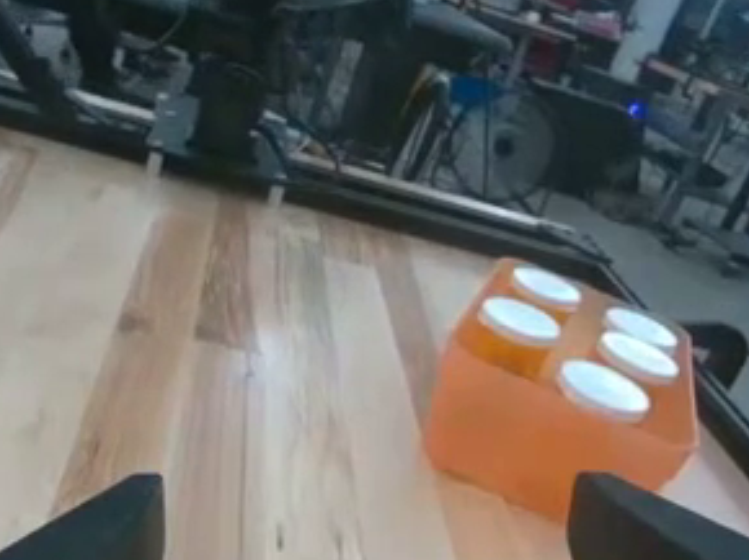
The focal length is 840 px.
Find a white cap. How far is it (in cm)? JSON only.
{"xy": [600, 390], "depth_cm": 42.5}
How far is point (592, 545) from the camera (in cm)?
9.9
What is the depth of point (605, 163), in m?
4.11
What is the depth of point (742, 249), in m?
4.51
